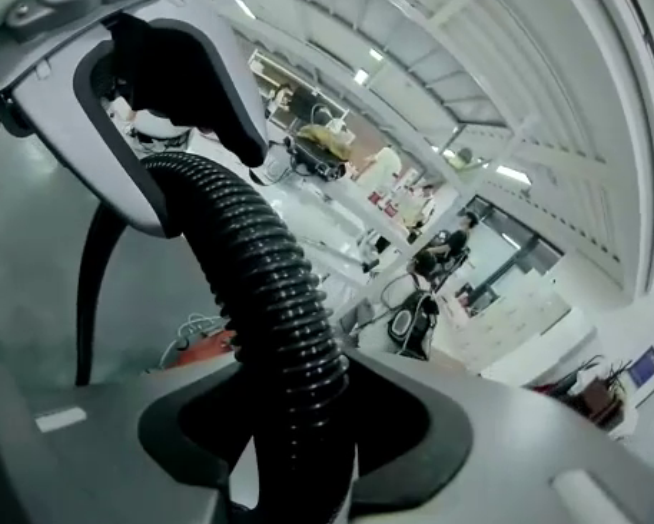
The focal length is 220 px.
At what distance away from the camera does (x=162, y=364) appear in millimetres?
664

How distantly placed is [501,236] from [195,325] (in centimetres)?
589.5

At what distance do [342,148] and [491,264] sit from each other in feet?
16.261

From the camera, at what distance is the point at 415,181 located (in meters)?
1.522

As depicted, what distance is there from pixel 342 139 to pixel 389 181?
0.331 m

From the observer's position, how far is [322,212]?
1730 millimetres

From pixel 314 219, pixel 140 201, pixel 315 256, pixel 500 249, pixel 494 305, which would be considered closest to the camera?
pixel 140 201

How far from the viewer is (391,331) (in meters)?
1.247

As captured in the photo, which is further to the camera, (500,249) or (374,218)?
(500,249)

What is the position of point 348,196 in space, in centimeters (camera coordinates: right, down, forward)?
(10.7, -31.3, 101.7)

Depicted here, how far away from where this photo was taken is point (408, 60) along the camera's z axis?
3.187 ft

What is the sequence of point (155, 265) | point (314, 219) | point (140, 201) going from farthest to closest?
point (314, 219), point (155, 265), point (140, 201)

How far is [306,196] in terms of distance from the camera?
1665 millimetres

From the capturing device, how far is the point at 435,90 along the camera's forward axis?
1104 millimetres

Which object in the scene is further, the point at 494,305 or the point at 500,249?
the point at 500,249

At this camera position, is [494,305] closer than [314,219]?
No

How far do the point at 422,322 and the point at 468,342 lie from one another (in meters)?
2.880

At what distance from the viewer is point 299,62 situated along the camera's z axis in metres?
0.988

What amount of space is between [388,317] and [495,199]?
5472 mm

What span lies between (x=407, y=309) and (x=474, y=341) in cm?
295.5

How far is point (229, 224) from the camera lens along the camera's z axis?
77 mm

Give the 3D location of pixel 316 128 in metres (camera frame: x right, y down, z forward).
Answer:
(-0.036, -0.618, 0.889)

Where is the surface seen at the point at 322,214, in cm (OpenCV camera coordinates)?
(-3.2, -39.0, 173.3)
